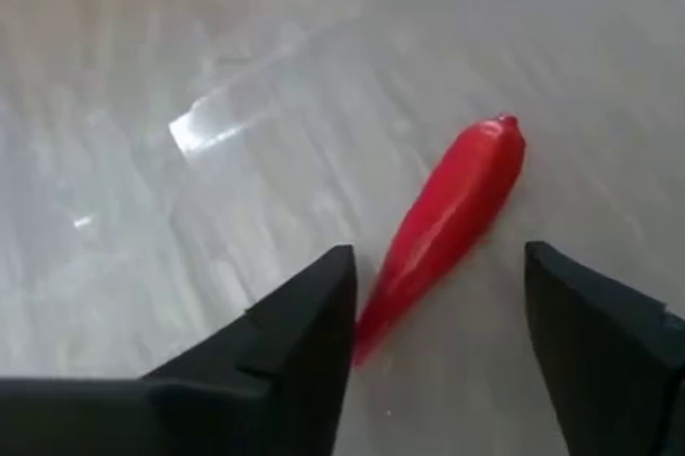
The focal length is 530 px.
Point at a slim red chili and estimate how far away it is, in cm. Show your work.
Pixel: (446, 220)
Edges: (361, 364), (511, 116)
Size in pixels = sqrt((511 - 361)**2 + (364 - 116)**2) = 290 px
Real size ~ 5.4 cm
Depth = focal length * real size / size in pixels = 530 * 5.4 / 290 = 9.9 cm
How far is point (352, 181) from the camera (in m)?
0.107
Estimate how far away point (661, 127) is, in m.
0.103
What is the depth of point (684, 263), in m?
0.097
